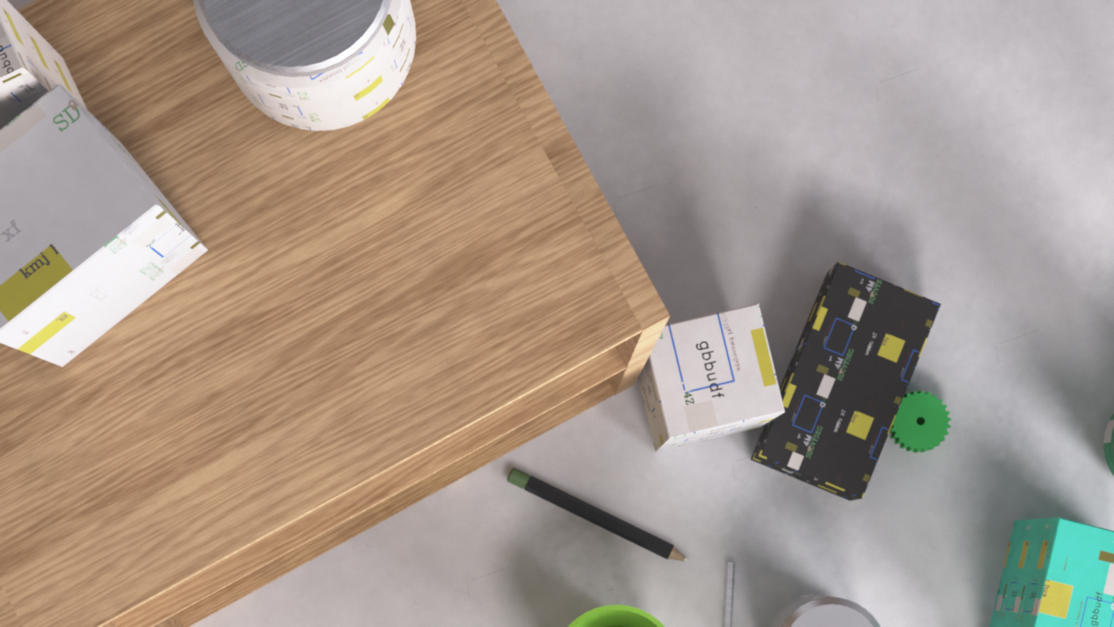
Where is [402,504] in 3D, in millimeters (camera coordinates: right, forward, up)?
(-97, 1827, -119)

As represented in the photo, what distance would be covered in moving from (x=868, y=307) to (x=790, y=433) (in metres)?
0.090

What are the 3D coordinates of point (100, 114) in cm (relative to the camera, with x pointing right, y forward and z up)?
(-20.5, 131.8, 9.0)

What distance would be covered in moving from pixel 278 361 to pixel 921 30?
0.692 metres

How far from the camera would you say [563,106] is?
1.862 m

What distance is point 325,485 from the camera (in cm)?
130.5

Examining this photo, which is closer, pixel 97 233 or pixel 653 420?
pixel 97 233

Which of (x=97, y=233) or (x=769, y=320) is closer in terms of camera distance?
(x=97, y=233)

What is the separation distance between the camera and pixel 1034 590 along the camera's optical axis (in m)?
1.701

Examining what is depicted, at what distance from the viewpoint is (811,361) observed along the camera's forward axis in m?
1.772

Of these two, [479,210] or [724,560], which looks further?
[724,560]

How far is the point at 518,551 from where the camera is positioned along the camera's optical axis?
6.032 feet

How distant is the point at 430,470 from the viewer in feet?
5.141

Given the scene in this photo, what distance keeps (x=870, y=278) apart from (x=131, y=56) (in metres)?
0.603

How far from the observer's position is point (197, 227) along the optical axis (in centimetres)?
131.4

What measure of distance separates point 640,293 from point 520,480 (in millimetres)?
536

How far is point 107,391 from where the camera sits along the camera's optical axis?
1.308 m
